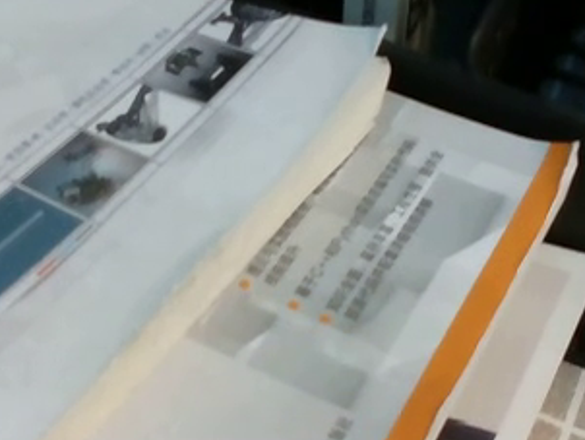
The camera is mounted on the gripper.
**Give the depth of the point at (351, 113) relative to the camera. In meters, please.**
0.321 m

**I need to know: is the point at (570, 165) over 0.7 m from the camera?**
no

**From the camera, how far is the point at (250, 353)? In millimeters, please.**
275 mm

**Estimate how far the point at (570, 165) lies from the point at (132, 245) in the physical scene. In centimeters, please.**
13.4 cm

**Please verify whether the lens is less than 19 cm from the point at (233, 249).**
no

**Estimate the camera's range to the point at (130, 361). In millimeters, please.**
255 mm

